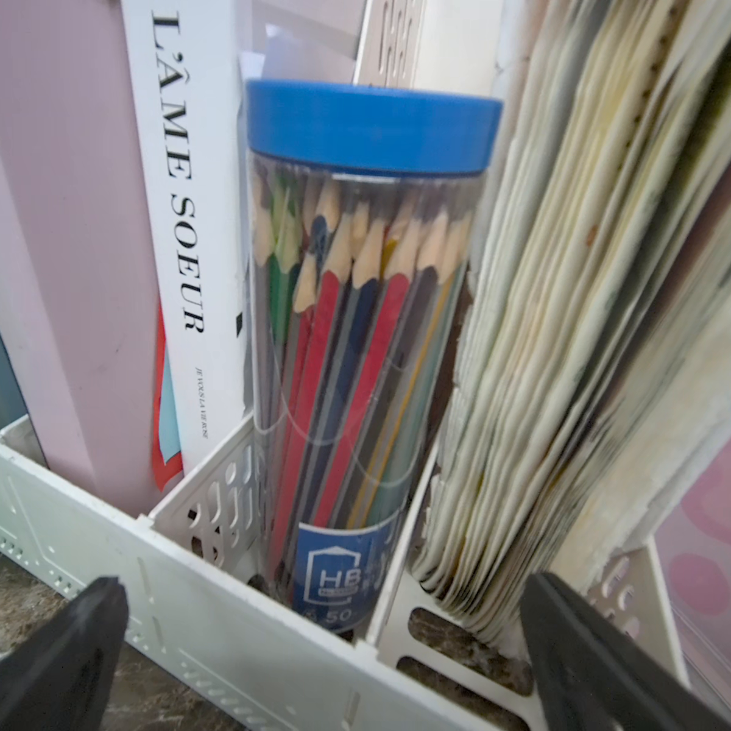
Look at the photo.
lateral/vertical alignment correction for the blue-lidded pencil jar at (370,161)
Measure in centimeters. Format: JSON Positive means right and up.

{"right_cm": 1.0, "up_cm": 8.5}

